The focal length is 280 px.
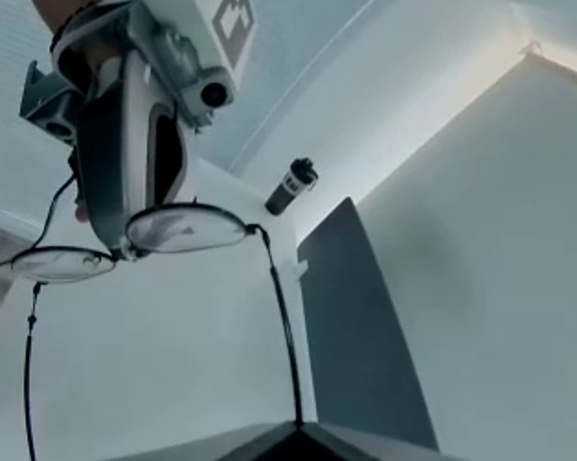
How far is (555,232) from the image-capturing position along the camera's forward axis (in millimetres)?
418

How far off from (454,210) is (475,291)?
0.728 ft

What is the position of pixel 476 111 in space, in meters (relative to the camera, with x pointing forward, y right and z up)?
(0.709, 0.542, 0.373)

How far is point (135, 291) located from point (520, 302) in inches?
28.58

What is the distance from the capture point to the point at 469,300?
1.667 feet

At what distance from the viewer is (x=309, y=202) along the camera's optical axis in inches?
38.69

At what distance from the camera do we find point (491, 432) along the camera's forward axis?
0.34 meters

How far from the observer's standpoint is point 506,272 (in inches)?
18.47

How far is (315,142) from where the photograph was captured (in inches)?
34.04

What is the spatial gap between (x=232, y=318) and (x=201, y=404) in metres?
0.19

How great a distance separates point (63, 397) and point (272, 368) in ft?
1.21

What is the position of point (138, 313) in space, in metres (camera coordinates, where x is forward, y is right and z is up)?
(0.433, -0.261, -0.135)

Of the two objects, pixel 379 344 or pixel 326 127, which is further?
pixel 326 127

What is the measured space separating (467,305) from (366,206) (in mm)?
486

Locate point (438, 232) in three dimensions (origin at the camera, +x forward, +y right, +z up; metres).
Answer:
(0.649, 0.377, 0.005)

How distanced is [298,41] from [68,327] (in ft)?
2.75

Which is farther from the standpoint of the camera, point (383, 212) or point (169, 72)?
point (383, 212)

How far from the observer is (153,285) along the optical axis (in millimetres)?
486

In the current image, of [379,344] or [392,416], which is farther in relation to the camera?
[379,344]

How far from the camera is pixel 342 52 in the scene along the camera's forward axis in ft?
2.34

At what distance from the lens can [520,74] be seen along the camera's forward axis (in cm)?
62.8

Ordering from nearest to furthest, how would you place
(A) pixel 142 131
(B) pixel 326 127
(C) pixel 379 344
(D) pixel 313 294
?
1. (A) pixel 142 131
2. (C) pixel 379 344
3. (D) pixel 313 294
4. (B) pixel 326 127

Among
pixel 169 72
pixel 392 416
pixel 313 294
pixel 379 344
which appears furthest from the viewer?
pixel 313 294
